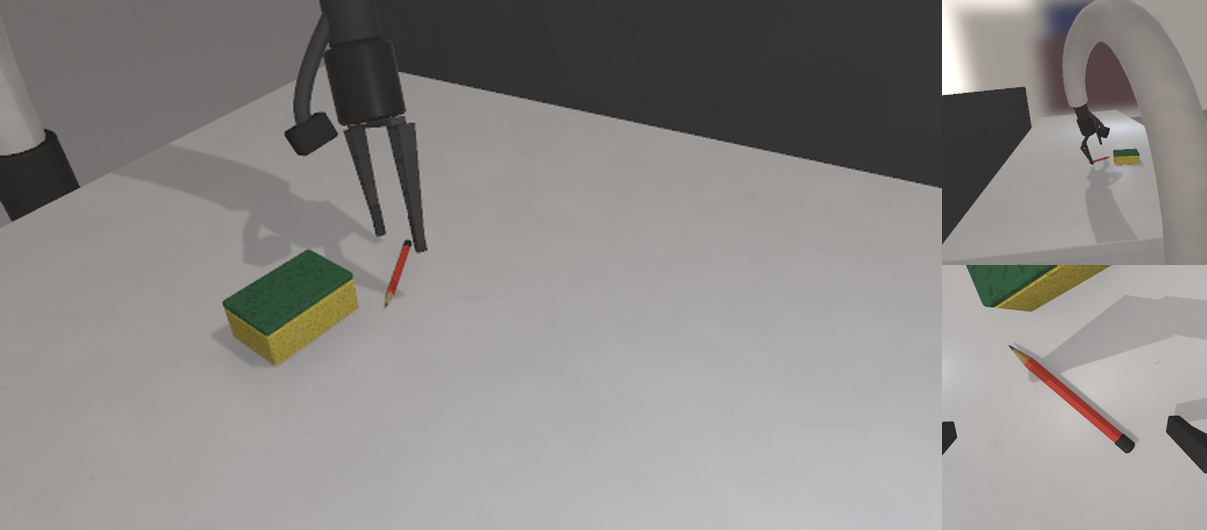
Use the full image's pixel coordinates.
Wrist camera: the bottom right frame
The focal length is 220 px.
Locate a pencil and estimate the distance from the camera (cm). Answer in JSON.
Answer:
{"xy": [1076, 402], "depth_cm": 12.9}

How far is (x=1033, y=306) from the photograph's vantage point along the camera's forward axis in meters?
0.12

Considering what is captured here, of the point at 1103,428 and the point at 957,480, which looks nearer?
the point at 1103,428

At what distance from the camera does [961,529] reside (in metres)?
0.23

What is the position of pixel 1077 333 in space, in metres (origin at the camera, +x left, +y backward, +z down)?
(-0.002, -0.125, -0.036)

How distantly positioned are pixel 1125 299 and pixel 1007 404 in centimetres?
10.4

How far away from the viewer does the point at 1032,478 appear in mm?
170

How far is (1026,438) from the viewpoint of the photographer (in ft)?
0.53

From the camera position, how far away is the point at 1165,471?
13.1cm

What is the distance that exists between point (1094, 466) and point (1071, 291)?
0.354 feet

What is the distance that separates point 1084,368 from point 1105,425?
3.6 cm

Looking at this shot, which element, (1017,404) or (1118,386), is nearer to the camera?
(1118,386)

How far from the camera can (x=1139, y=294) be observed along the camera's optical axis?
0.11 meters

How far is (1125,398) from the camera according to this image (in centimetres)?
12.7

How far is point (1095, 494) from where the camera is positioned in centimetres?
15.3

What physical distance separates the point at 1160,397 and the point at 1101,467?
0.06m

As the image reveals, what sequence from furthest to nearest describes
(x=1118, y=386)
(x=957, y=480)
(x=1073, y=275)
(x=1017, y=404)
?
(x=957, y=480), (x=1017, y=404), (x=1118, y=386), (x=1073, y=275)

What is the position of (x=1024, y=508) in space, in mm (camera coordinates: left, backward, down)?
(42, -182, 93)
